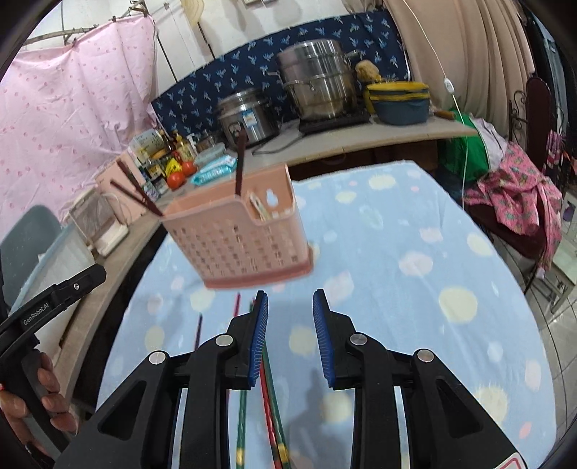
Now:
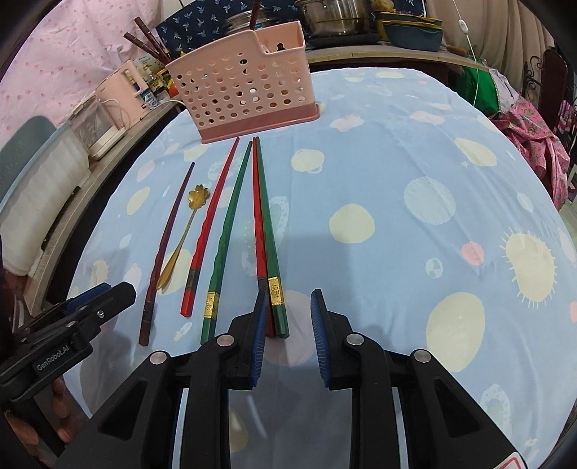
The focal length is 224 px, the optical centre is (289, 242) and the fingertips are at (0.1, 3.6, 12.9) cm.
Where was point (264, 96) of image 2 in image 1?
[259, 258]
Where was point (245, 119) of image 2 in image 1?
[244, 275]
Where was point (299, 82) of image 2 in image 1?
[291, 245]
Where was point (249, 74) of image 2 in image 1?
[242, 239]
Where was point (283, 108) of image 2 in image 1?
[278, 267]
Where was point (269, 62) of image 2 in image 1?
[260, 230]
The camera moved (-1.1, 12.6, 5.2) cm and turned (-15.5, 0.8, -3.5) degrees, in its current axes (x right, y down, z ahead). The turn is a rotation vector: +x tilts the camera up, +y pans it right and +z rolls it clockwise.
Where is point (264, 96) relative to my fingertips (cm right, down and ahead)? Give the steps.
Same point in image 1: (259, 258)
Lens distortion: too large to triangulate
Depth by eye ≈ 24.3 cm
Right of the camera ≈ -3.2 cm
Down from the camera ≈ -18.8 cm
From the fingertips = (right, down, depth) - fingertips = (-3.2, -18.8, 24.3) - (0.1, 3.6, 12.9) = (-3.3, -22.4, 11.4) cm
Between the fingers? no
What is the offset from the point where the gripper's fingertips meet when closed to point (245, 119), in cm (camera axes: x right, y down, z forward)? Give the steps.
Same point in image 1: (244, 275)
Lens distortion: too large to triangulate
Depth by eye ≈ 27.0 cm
Right of the camera ≈ -6.1 cm
Down from the camera ≈ -16.9 cm
From the fingertips = (right, down, depth) - fingertips = (-6.1, -16.9, 27.0) - (0.1, 3.6, 12.9) = (-6.2, -20.5, 14.1) cm
Between the fingers? no
